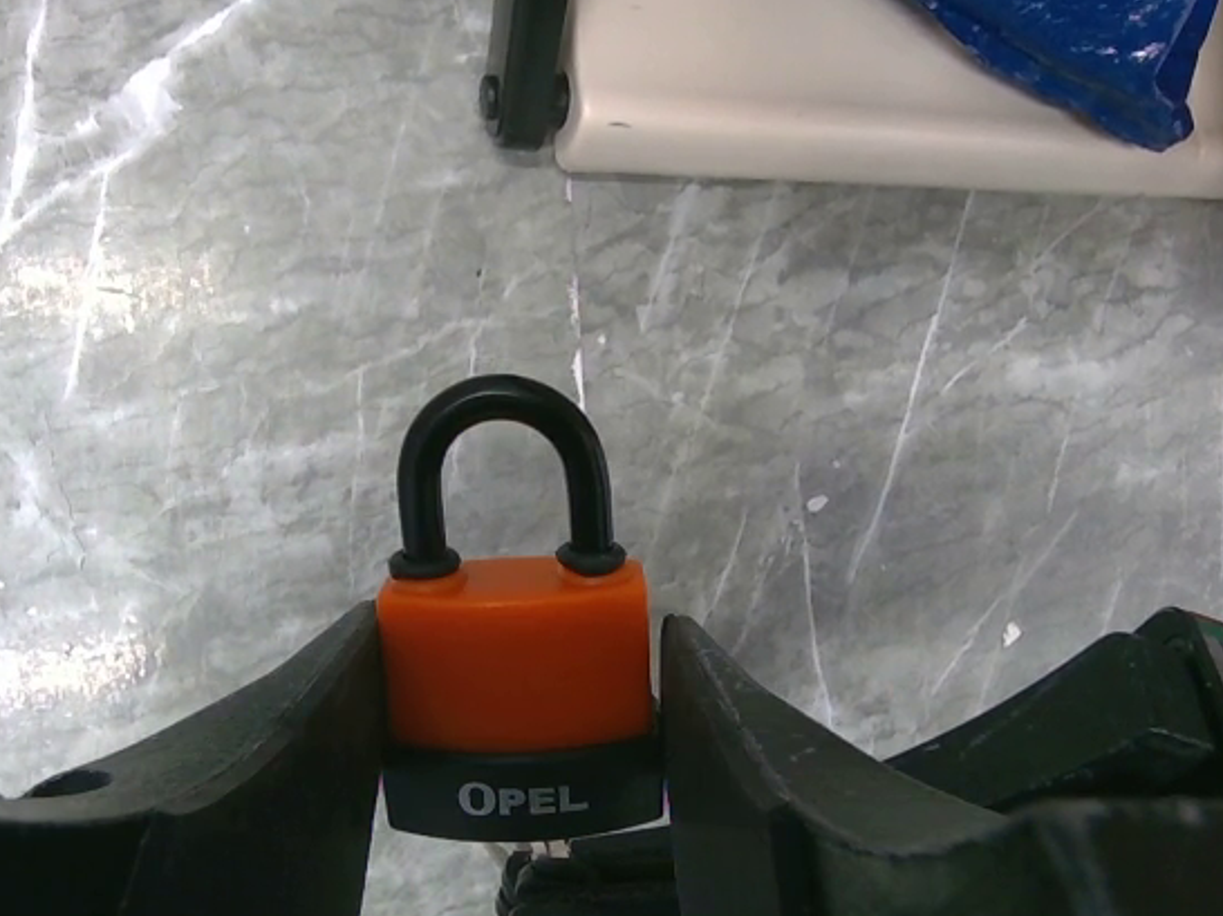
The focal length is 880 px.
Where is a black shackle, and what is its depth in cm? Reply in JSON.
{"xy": [493, 397], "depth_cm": 12.7}
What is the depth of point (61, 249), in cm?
22.3
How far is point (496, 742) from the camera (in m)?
0.134
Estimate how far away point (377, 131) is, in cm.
24.3
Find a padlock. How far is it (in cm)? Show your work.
Location: (514, 655)
Opposite edges: (507, 376), (525, 841)
Size in pixels = sqrt((525 - 507)**2 + (841 - 376)**2) = 465 px
True size ~ 7.1 cm
Distance from the camera = focal length * true size / size in pixels = 880 * 7.1 / 465 = 13.4 cm
